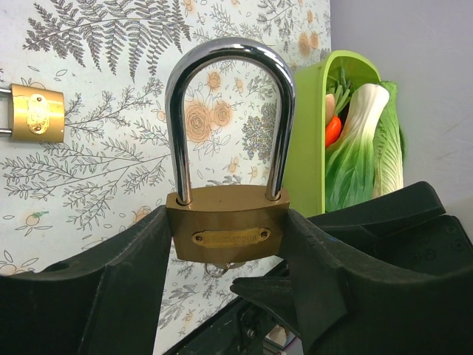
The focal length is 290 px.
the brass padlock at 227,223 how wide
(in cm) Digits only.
4.4

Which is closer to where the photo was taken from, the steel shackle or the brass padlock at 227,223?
steel shackle

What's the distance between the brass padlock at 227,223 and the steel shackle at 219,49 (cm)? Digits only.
7.2

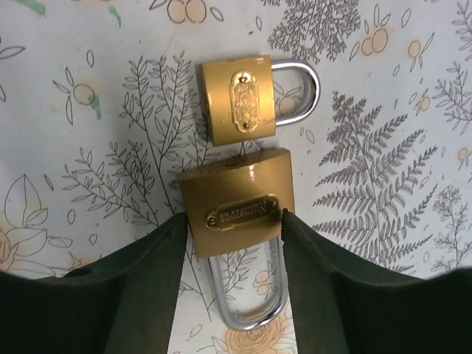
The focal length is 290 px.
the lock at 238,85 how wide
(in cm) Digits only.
3.5

